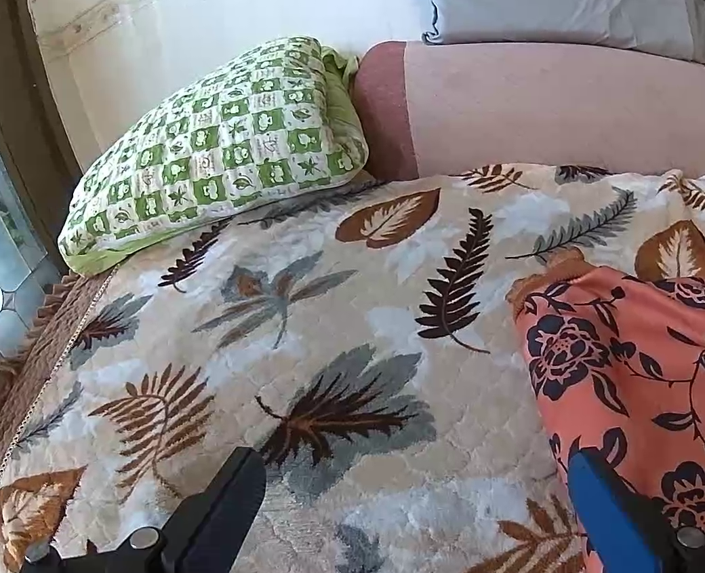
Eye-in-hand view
depth of the spot at pixel [492, 487]
Options: 23.4cm | 7.7cm | 13.4cm | 40.7cm
23.4cm
Can you tell me whether the leaf-print bedspread at pixel [307, 359] or the orange floral garment at pixel [672, 400] is closer to the camera?
Options: the leaf-print bedspread | the orange floral garment
the orange floral garment
Depth-wise, the spot at pixel [491, 287] or the spot at pixel [205, 162]: which comes first?
Options: the spot at pixel [491, 287] | the spot at pixel [205, 162]
the spot at pixel [491, 287]
